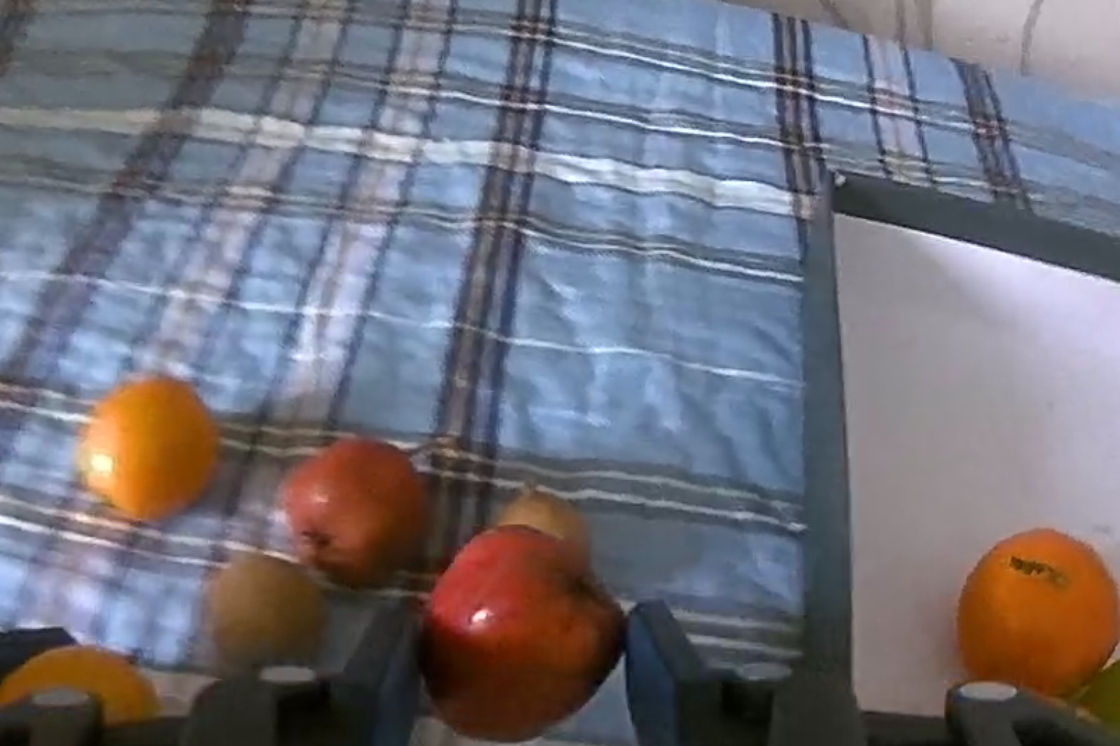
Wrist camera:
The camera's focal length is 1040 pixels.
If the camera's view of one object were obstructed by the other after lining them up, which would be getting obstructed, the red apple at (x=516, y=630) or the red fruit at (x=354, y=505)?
the red fruit
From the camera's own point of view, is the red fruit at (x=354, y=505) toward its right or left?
left
